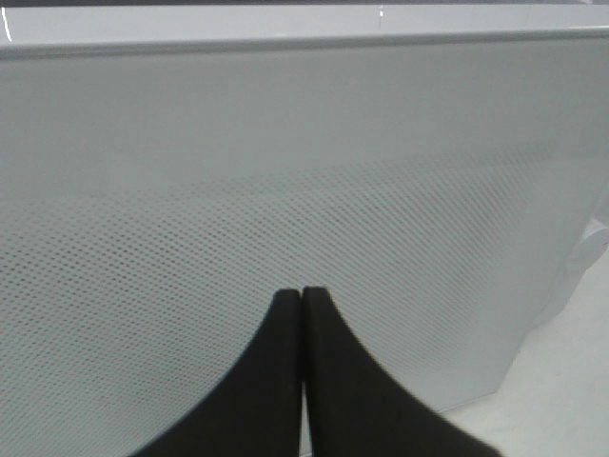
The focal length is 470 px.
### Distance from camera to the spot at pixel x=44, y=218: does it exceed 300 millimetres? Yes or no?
no

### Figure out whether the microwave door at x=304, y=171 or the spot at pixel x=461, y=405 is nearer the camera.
the microwave door at x=304, y=171

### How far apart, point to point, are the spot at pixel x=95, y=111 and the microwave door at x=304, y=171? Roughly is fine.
65 millimetres

